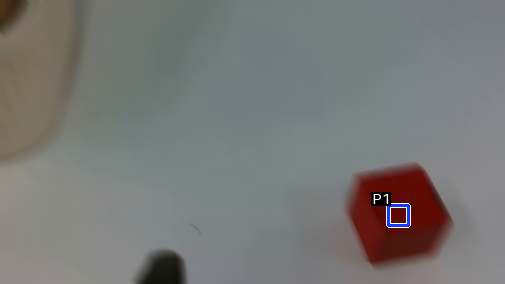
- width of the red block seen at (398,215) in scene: 2.6 in
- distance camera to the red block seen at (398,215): 14.7 in
